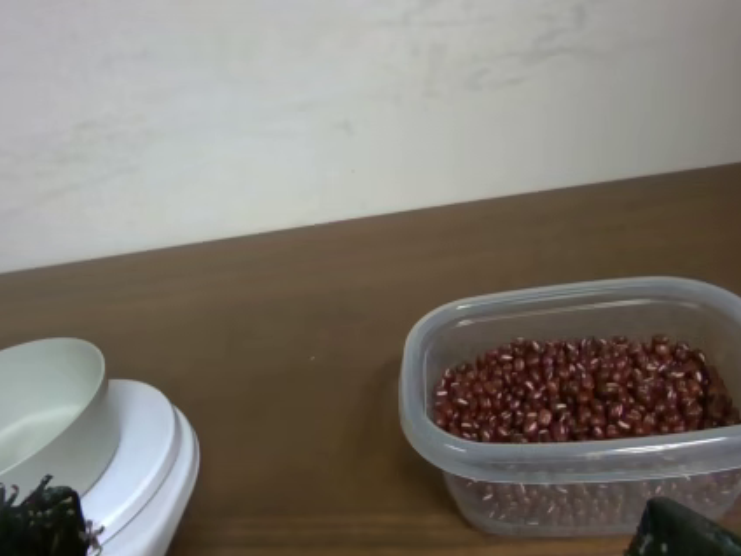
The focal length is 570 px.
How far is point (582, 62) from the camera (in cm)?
52.1
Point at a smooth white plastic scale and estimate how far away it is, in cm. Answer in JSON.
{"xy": [135, 500], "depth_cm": 27.7}
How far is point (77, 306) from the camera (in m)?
0.562
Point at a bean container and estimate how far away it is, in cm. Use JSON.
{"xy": [570, 488], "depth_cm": 22.0}
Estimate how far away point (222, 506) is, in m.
0.312
